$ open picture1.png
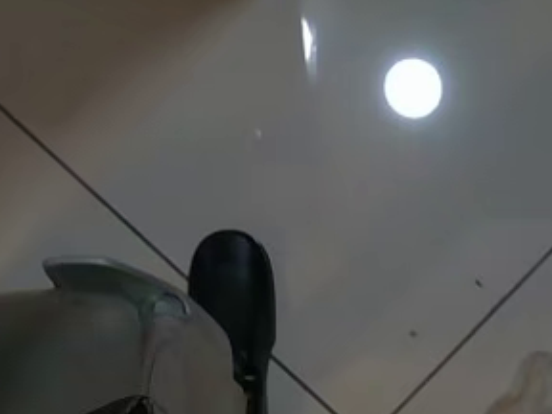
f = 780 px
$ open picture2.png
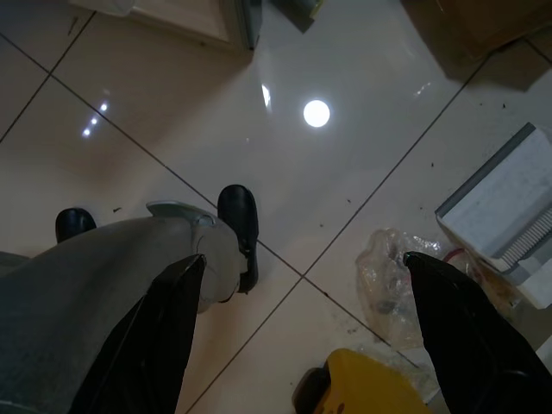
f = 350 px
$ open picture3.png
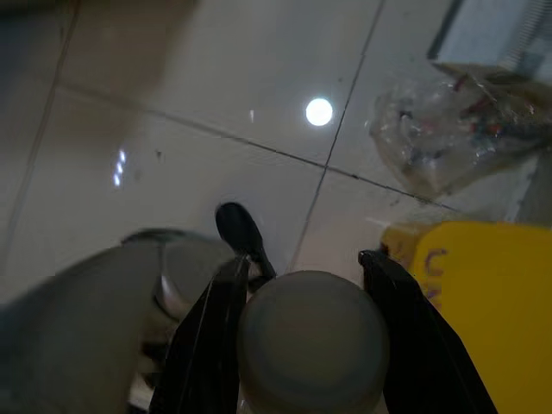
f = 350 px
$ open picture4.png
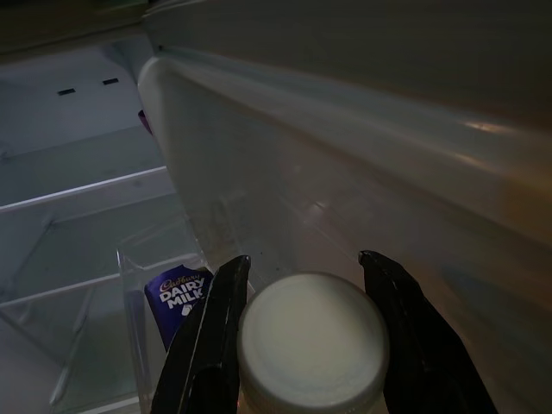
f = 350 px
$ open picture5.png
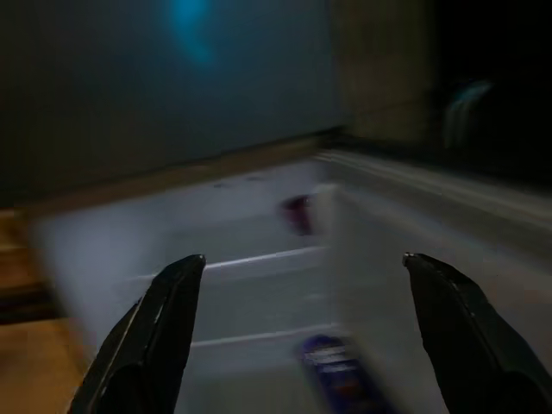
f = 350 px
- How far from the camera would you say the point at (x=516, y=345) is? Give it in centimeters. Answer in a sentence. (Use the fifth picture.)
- Its depth is about 6.9 cm.
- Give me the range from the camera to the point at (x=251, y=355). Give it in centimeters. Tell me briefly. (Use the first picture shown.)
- Somewhere near 59.0 cm.
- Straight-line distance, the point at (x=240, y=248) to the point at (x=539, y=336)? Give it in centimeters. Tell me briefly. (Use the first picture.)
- Best guess: 24.5 cm.
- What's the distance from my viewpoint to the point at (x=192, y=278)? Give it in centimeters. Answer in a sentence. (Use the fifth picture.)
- That's 9.8 cm.
